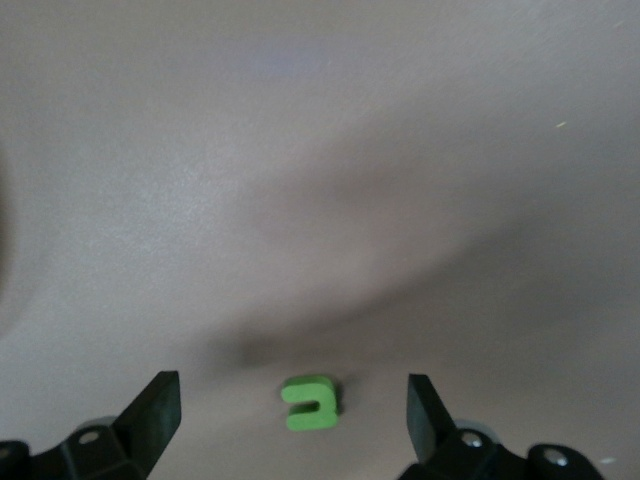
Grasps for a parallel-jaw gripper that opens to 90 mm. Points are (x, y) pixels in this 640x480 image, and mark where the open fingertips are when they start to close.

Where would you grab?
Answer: [[262, 403], [358, 392]]

